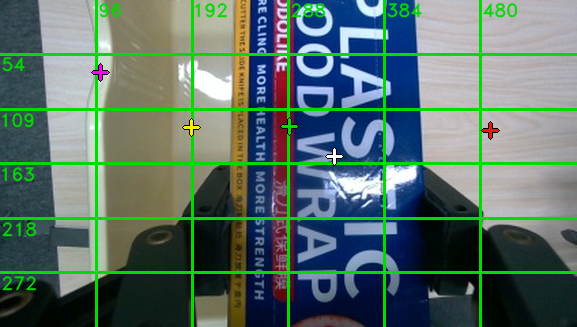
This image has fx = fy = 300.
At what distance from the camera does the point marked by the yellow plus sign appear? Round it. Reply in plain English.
Estimated at 33 centimetres.

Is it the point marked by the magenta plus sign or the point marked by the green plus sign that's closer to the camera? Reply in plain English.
The point marked by the green plus sign.

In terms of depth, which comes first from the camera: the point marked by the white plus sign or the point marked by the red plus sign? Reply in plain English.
The point marked by the white plus sign is closest.

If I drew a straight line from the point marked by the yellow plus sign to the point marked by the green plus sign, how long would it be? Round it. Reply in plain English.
Around 27 centimetres, point to point.

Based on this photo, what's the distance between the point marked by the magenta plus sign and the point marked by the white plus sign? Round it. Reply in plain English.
Somewhere around 17 centimetres.

